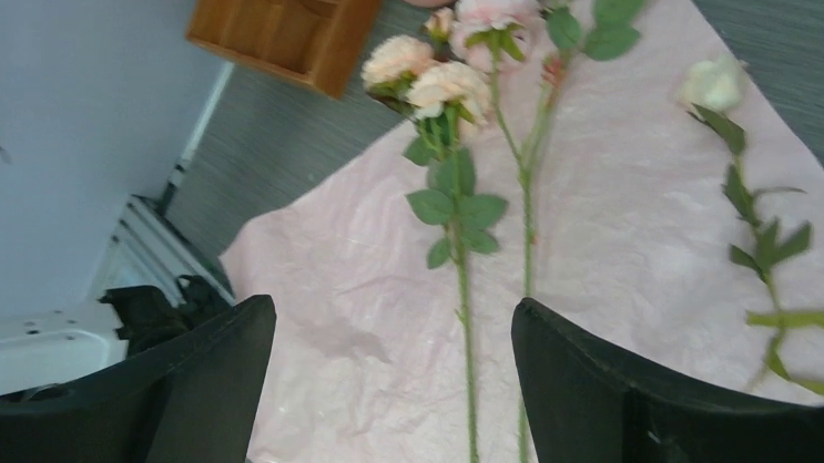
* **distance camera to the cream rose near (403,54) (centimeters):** 43
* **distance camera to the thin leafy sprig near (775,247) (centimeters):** 32
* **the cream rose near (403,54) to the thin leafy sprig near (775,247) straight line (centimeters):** 32
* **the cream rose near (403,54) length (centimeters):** 7
